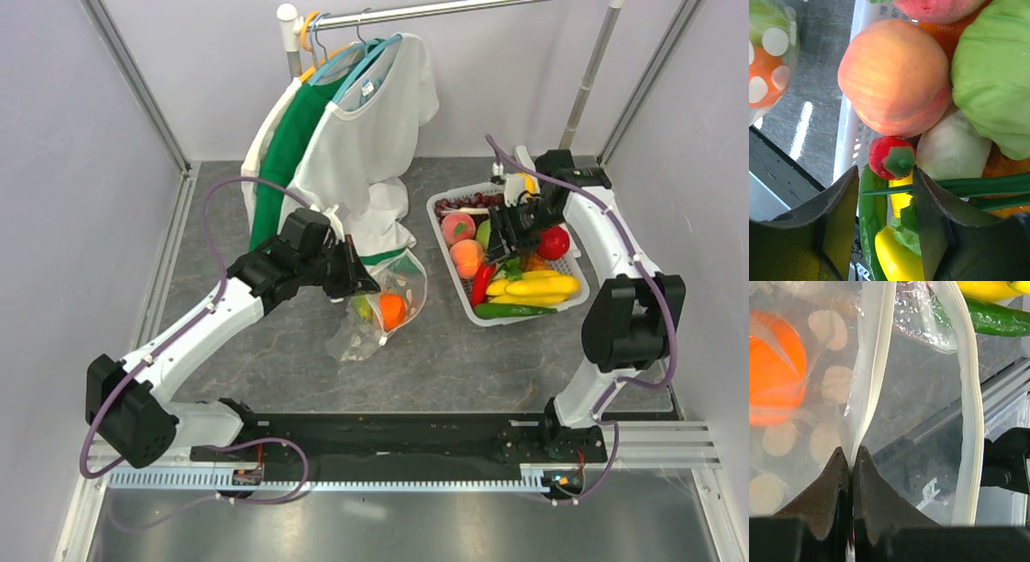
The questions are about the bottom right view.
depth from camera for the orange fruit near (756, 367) 224 mm.
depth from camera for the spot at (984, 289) 345 mm.
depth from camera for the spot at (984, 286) 344 mm.
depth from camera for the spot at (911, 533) 34 mm.
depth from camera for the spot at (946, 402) 558 mm.
